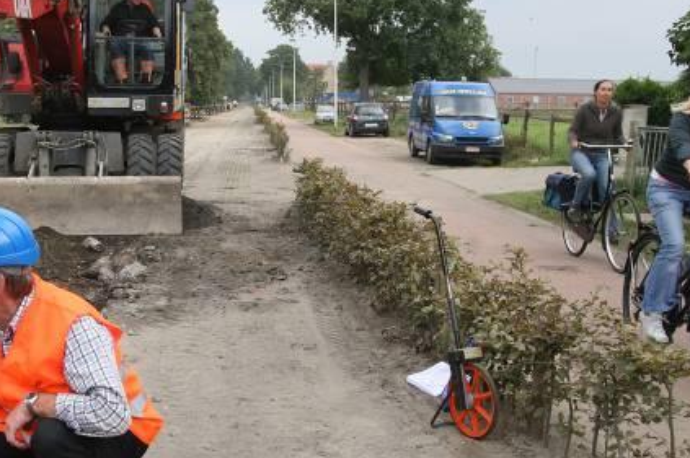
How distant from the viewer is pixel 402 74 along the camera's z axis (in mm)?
65503

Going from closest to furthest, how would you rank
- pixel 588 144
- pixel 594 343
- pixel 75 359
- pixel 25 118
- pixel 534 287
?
pixel 75 359 → pixel 594 343 → pixel 534 287 → pixel 588 144 → pixel 25 118

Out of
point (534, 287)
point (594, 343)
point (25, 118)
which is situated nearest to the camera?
point (594, 343)

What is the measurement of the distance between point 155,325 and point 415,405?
2709 millimetres

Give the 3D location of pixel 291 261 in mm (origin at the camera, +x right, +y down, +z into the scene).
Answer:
(-586, 352, 10716)

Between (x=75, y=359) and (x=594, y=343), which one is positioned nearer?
(x=75, y=359)

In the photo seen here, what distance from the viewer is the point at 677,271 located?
21.9 ft

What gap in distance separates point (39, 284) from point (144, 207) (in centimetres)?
811

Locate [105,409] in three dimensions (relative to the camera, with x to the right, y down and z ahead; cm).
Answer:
(-82, 62, 331)

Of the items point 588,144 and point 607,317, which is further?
point 588,144

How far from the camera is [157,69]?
487 inches

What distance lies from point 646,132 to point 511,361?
12.1 m

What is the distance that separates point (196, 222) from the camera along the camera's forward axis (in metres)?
13.4

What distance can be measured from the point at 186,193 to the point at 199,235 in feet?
19.0

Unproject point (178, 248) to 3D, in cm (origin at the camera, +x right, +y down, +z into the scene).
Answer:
(-189, 22, 1116)

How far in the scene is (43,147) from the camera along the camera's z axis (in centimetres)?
1181

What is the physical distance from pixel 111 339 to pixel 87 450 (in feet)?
1.45

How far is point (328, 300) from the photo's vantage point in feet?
29.1

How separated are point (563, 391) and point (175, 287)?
17.0 feet

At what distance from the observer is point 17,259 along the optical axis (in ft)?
10.7

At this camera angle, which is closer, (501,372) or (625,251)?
(501,372)

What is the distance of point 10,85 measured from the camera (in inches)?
418

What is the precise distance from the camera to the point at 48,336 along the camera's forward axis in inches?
130
